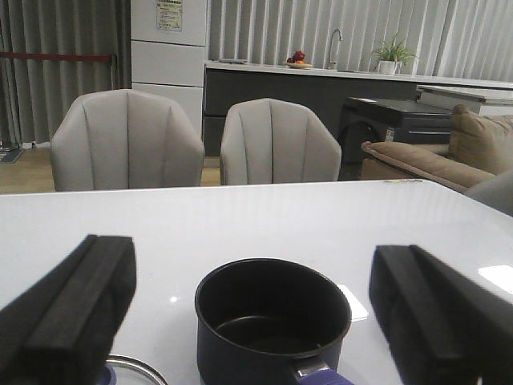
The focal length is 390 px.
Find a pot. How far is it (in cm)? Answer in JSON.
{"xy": [275, 318], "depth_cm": 51.9}
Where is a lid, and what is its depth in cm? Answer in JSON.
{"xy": [123, 370], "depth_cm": 42.8}
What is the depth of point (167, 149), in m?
1.384
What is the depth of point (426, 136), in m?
2.163
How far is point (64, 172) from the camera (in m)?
1.229
